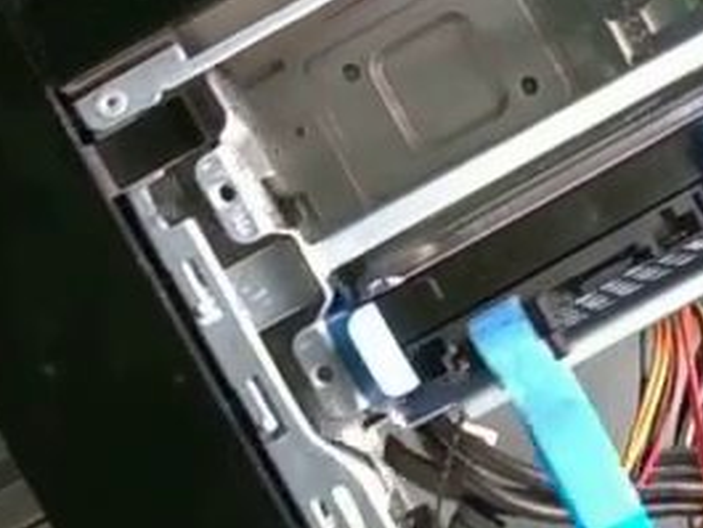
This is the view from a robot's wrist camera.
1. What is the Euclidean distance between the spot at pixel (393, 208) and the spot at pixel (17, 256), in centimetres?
Straight line: 6.6 cm.
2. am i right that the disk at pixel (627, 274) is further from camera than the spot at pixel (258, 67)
no
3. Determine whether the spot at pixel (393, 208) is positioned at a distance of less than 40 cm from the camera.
yes
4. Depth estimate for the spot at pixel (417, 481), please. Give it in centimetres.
It's roughly 28.9 cm from the lens.
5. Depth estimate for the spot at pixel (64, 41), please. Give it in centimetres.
That's 17.0 cm.
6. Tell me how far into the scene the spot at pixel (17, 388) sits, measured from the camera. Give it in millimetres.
The spot at pixel (17, 388) sits about 173 mm away.
